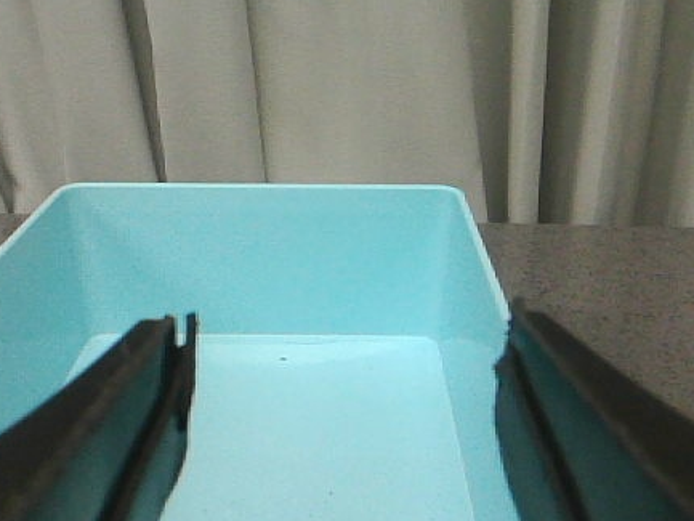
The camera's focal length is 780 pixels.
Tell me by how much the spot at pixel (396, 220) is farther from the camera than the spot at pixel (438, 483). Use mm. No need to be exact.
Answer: The spot at pixel (396, 220) is 80 mm farther back.
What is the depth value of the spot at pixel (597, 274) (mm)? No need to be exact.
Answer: I'd say 595 mm.
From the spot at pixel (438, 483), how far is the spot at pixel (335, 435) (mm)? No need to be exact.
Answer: It comes to 60 mm.
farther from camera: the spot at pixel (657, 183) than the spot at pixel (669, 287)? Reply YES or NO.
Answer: YES
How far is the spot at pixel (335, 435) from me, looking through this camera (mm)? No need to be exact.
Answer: The spot at pixel (335, 435) sits about 421 mm away.
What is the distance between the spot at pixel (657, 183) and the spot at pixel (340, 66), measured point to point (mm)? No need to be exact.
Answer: approx 300 mm
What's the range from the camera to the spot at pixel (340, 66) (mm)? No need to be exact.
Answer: Roughly 626 mm from the viewpoint.
